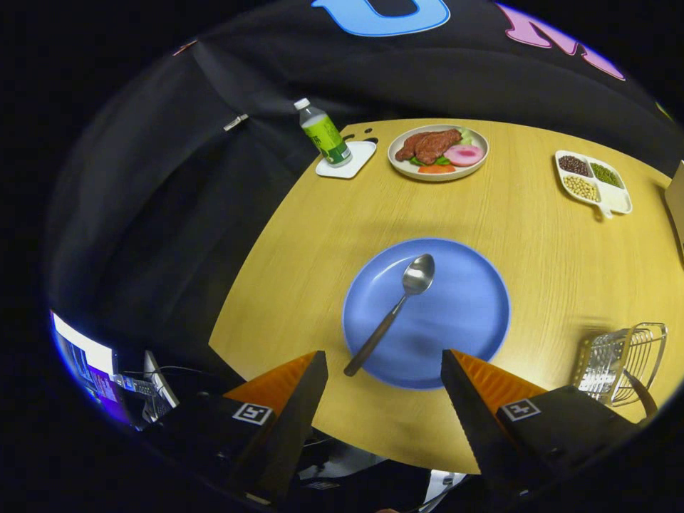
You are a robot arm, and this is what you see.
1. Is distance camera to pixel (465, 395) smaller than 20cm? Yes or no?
Yes
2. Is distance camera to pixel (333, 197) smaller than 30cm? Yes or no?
No
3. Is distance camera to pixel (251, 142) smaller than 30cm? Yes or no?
No
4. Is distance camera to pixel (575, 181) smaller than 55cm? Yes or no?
Yes
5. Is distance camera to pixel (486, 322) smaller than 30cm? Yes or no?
Yes
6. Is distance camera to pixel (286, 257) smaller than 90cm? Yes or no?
Yes
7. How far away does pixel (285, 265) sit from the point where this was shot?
43.4cm
